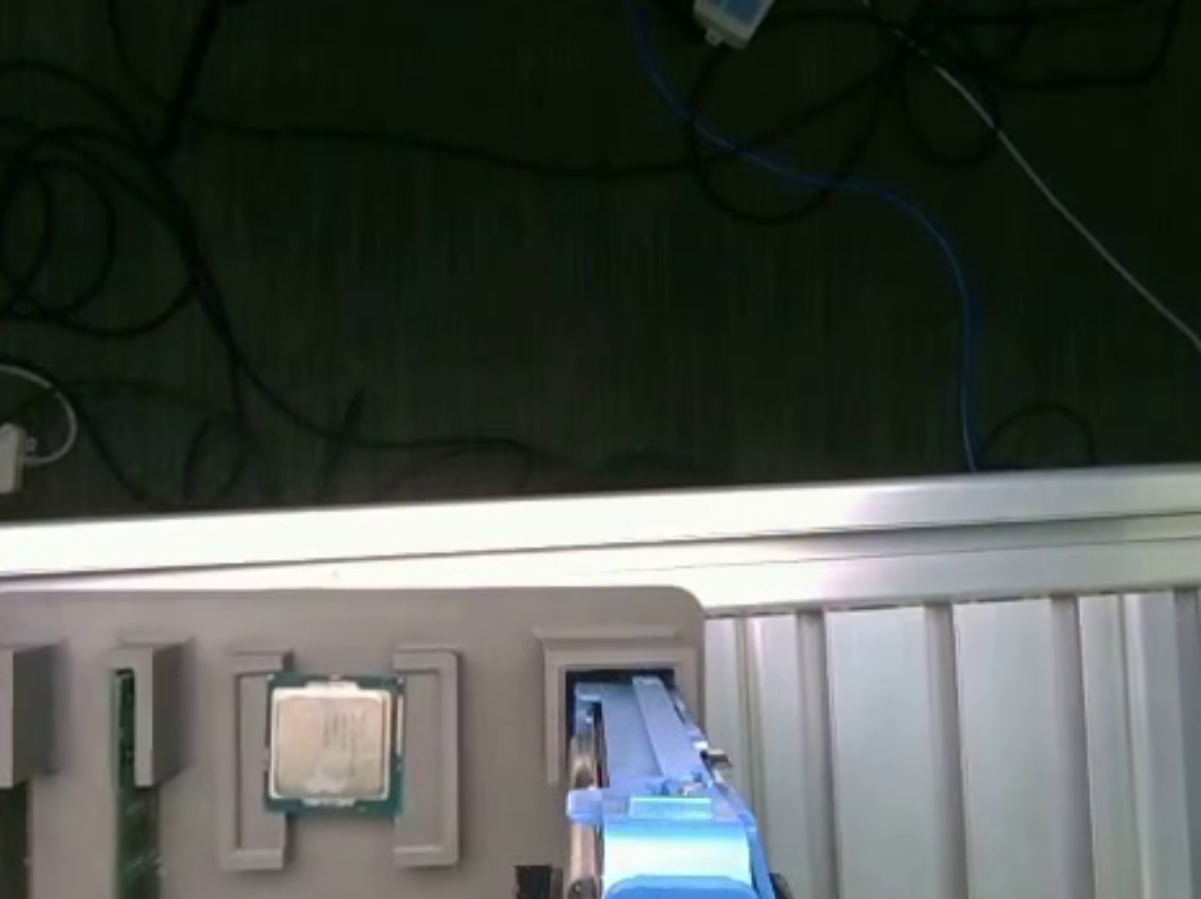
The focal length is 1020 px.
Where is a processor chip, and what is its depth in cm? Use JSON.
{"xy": [337, 732], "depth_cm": 28.0}
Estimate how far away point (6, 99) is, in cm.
112.5
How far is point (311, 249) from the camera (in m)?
1.133
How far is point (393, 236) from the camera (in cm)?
113.9
